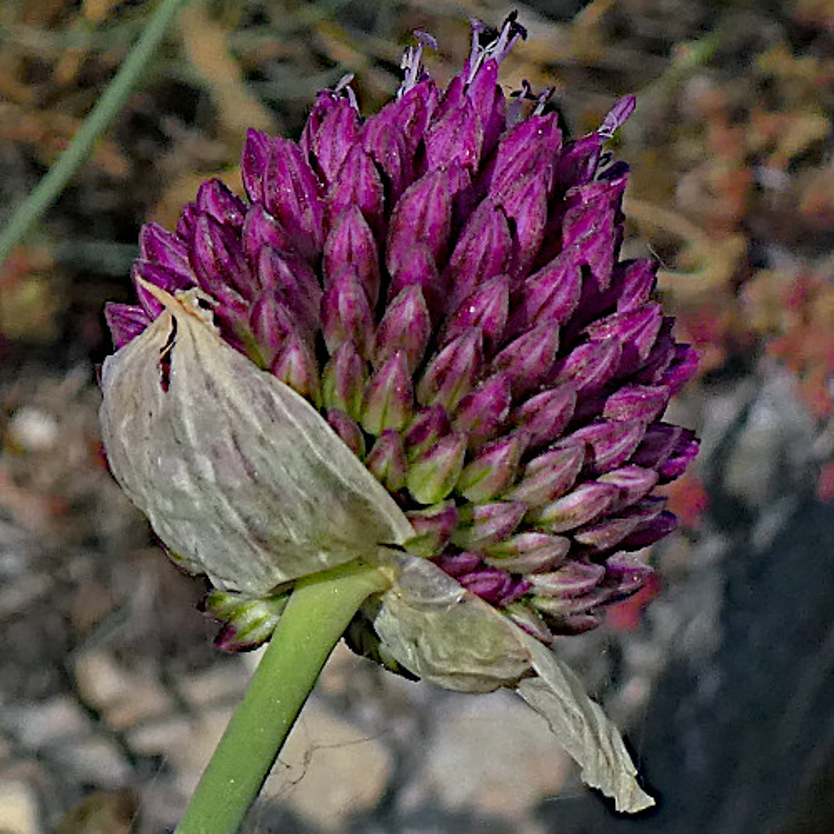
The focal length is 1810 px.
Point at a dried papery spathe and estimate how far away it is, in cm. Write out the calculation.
Pixel: (236, 461)
Edge pixels: (119, 351), (349, 561)
Span in pixels = √((349 - 119)² + (561 - 351)²) = 311 px
Actual span ≈ 1.6 cm
Depth = focal length · actual span / span in pixels = 1810 · 1.6 / 311 = 9.3 cm
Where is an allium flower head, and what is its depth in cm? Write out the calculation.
Pixel: (452, 332)
Edge pixels: (307, 122), (633, 592)
Span in pixels = √((633 - 307)² + (592 - 122)²) = 572 px
Actual span ≈ 3.1 cm
Depth = focal length · actual span / span in pixels = 1810 · 3.1 / 572 = 9.8 cm
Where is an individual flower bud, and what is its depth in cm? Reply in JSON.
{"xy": [527, 552], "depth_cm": 9.7}
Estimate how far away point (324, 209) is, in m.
0.100
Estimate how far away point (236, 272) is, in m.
0.097
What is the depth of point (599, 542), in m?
0.100
